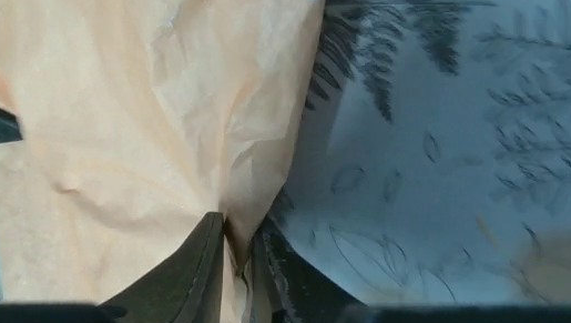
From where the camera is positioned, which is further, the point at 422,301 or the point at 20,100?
the point at 20,100

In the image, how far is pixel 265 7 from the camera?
0.428 feet

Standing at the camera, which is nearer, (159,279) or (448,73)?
(159,279)

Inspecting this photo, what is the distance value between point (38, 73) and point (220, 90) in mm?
99

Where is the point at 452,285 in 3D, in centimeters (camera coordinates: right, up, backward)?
(4.2, -3.2, -12.5)

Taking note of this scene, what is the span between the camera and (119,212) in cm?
19.0

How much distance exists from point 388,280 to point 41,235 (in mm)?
191

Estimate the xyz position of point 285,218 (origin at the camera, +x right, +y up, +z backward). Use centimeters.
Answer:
(0.0, -1.8, -15.4)

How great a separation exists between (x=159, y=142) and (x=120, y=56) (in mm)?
35

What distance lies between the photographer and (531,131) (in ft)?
0.34

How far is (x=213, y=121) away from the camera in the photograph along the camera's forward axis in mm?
147

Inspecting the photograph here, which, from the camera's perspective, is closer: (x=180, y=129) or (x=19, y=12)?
(x=180, y=129)

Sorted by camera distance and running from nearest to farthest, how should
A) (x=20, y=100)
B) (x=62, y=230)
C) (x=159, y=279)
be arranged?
1. (x=159, y=279)
2. (x=20, y=100)
3. (x=62, y=230)

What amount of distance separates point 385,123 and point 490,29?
3.2 centimetres

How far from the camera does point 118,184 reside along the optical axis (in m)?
0.19

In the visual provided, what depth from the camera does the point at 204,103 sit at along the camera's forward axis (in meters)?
0.15

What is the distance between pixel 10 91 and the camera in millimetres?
207

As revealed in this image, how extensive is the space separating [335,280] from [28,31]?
0.16 m

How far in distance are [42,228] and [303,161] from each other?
0.557 feet

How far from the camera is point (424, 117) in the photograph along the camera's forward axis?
11.8 centimetres

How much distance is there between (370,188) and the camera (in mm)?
132

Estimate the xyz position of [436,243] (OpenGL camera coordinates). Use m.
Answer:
(0.038, -0.021, -0.125)

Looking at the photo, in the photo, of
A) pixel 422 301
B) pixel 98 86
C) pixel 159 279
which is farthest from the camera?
pixel 98 86
